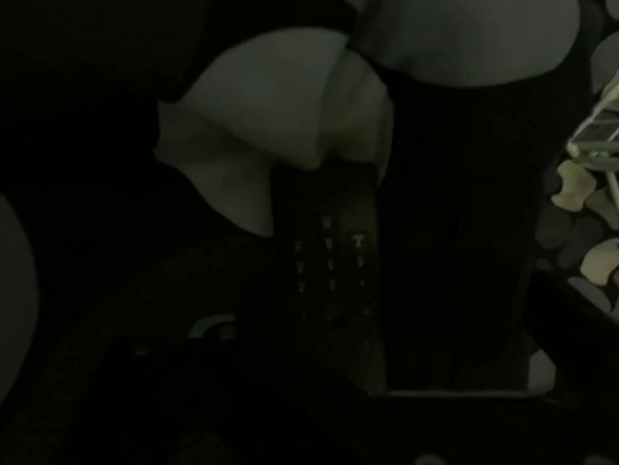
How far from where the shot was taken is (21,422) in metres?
0.125

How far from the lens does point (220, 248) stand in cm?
15.8

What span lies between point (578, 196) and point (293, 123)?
0.895 feet

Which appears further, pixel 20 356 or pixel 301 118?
pixel 301 118

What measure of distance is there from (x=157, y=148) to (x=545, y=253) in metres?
0.287

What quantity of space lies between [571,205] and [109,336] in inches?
12.57

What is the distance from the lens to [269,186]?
0.547ft

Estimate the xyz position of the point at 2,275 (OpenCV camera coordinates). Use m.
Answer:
(-0.078, 0.011, 0.119)

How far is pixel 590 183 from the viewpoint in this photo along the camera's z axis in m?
0.341

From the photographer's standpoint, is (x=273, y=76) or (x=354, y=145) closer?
(x=273, y=76)

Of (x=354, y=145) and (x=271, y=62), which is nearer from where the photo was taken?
(x=271, y=62)

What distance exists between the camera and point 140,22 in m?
0.117

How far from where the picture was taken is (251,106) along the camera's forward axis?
14.1 cm

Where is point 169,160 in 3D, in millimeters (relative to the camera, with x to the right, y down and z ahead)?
(-43, -22, 147)

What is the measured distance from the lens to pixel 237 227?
6.39 inches

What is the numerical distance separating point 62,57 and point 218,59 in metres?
0.038

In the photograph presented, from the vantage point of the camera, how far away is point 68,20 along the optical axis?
0.111 m
